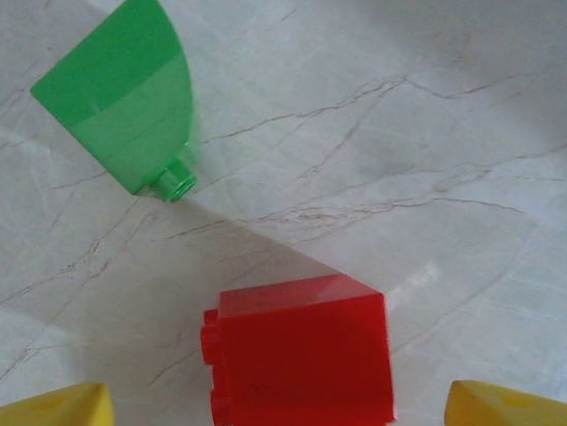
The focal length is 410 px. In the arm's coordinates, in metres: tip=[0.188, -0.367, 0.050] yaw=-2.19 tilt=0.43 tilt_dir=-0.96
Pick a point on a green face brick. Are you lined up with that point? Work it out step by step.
Green face brick: at (118, 91)
Spot straight below the gripper: (278, 404)
Gap right in the picture ≈ -0.032 m
Gap up in the picture ≈ 0.067 m
Picture right, in the arm's axes = (cos(yaw), sin(yaw)) = (cos(-2.19), sin(-2.19)) = (-0.580, -0.814)
Picture up, in the arm's axes = (-sin(yaw), cos(yaw)) = (0.814, -0.580)
Move = gap right × picture right + gap up × picture up = -0.032 × (-0.580, -0.814) + 0.067 × (0.814, -0.580) = (0.073, -0.013) m
Goal = tip + move = (0.188, -0.367) + (0.073, -0.013) = (0.261, -0.380) m
Distance to move = √(0.073² + (-0.013)²) = 0.074 m
Lined up (within 0.02 m)? 0.074 ≥ 0.02, so no
